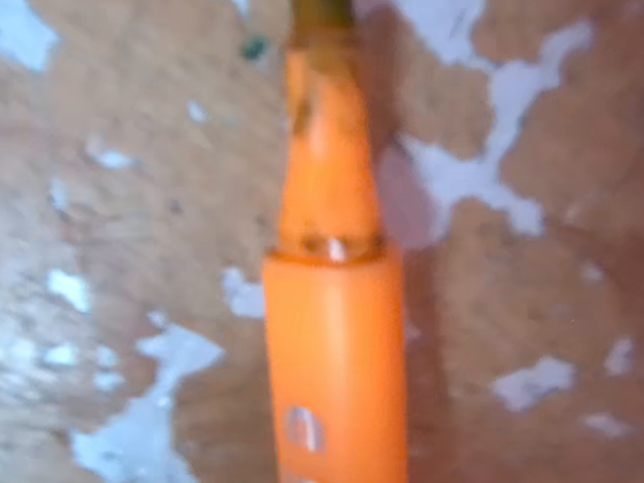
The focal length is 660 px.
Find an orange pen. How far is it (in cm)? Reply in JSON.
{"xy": [338, 431], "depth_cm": 7.1}
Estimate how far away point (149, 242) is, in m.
0.074
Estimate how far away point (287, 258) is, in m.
0.069
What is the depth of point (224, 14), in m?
0.068
